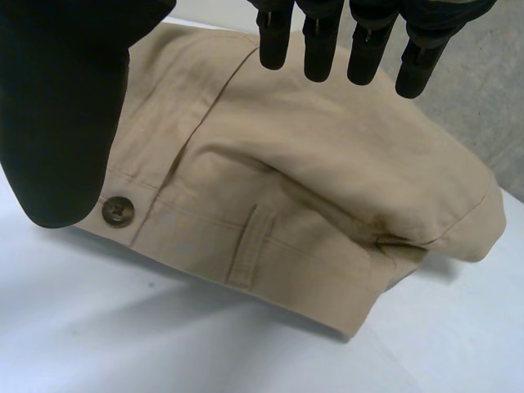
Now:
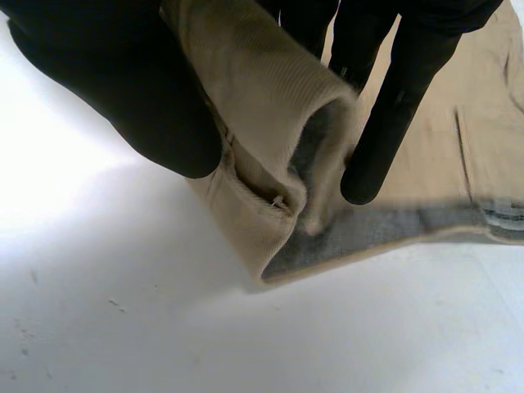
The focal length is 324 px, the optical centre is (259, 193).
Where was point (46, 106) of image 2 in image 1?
out of view
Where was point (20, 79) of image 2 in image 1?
out of view
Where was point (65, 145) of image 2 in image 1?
out of view
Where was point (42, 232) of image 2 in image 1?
out of view
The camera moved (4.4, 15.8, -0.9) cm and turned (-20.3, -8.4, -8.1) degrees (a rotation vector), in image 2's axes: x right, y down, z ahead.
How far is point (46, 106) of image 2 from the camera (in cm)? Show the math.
Same point in image 1: out of view, so can't triangulate
Depth ≈ 17.6 cm
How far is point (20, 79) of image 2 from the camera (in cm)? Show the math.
Same point in image 1: out of view, so can't triangulate
Depth ≈ 17.8 cm
